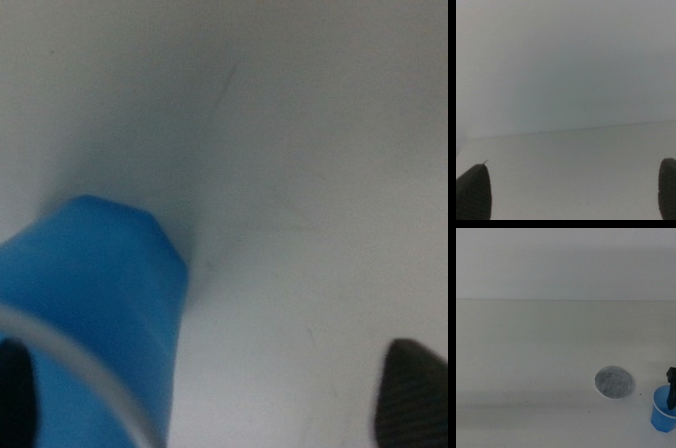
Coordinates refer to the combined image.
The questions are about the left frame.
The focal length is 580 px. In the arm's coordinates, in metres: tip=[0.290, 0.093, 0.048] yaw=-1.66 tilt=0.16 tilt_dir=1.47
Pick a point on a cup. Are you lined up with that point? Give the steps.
Cup: at (71, 336)
Where the gripper would land: (220, 302)
Error right in the picture: about -0.026 m
Error up in the picture: about 0.012 m (measured parallel to the ground, though from here the point appears below the landing spot)
Picture right, in the arm's axes = (cos(yaw), sin(yaw)) = (cos(-1.66), sin(-1.66)) = (-0.089, -0.996)
Picture up, in the arm's axes = (-sin(yaw), cos(yaw)) = (0.996, -0.089)
Move = error right * picture right + error up * picture up = -0.026 * (-0.089, -0.996) + 0.012 * (0.996, -0.089) = (0.014, 0.025) m
Target = tip + move = (0.290, 0.093) + (0.014, 0.025) = (0.304, 0.118) m
Distance to move = sqrt(0.014^2 + 0.025^2) = 0.029 m
Lined up (within 0.02 m)? 0.029 >= 0.02, so no
